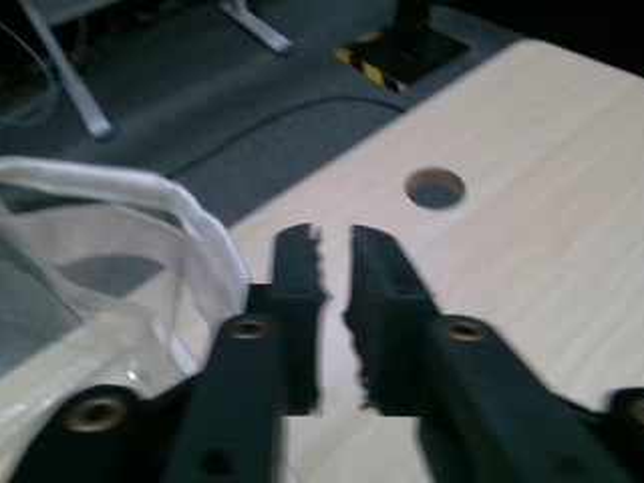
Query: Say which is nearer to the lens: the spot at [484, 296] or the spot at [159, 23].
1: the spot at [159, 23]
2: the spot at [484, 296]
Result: 2
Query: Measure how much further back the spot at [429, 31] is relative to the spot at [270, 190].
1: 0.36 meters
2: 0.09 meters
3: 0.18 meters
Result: 1
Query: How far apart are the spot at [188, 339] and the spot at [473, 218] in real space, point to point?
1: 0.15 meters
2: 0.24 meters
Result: 2
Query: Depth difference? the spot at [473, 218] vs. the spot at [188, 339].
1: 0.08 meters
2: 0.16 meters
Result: 1
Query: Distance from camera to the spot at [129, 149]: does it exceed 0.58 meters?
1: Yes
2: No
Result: 1
